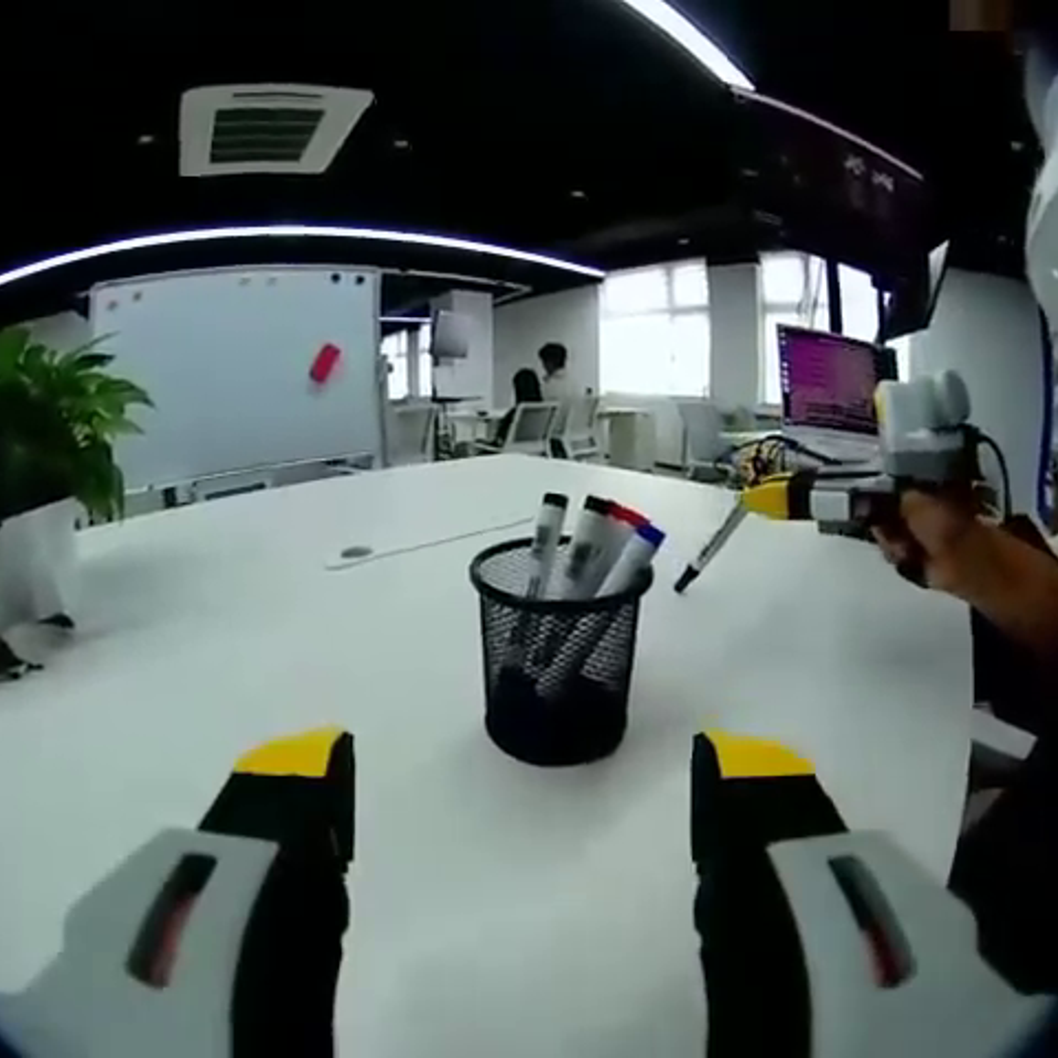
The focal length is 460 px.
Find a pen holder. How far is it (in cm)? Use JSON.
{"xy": [556, 651], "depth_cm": 20.5}
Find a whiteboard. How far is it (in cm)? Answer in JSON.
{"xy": [223, 342], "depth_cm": 106.6}
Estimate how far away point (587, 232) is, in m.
4.268
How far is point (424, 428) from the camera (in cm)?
283.0
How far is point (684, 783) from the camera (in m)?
0.206
